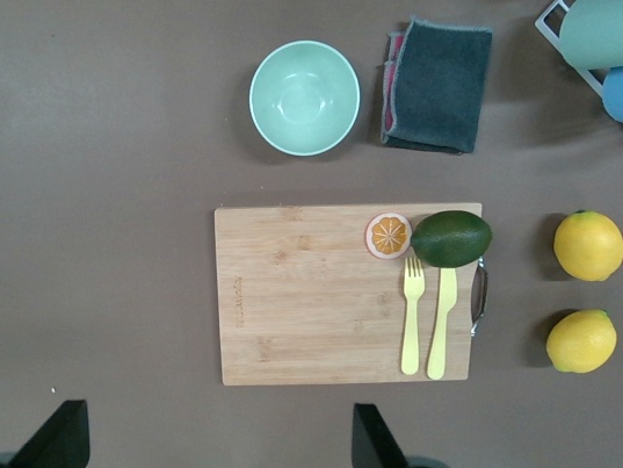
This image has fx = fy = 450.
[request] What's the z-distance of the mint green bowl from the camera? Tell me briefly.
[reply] Estimated at 52.4 centimeters.
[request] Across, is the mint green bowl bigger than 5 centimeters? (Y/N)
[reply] Y
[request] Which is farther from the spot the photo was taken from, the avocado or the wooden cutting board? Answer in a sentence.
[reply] It's the wooden cutting board.
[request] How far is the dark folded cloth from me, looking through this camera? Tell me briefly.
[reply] Estimated at 51.1 centimeters.
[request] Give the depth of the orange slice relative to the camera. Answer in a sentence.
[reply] I'd say 55.0 centimeters.
